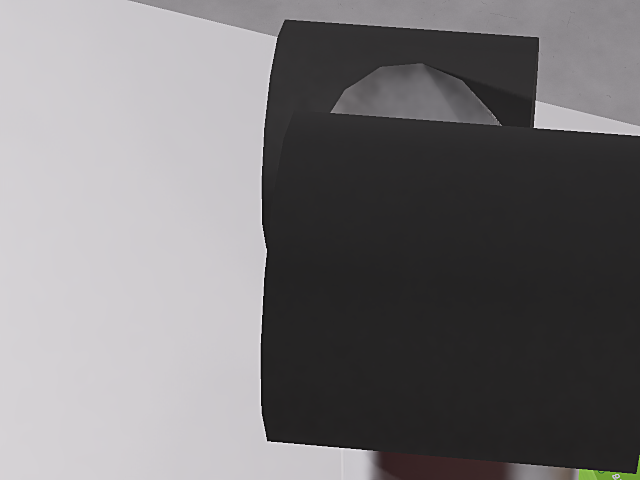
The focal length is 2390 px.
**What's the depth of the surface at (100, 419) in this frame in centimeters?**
roughly 123.0 cm

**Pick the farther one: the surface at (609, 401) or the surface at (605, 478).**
the surface at (605, 478)

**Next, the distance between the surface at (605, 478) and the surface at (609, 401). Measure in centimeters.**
roughly 69.4 cm

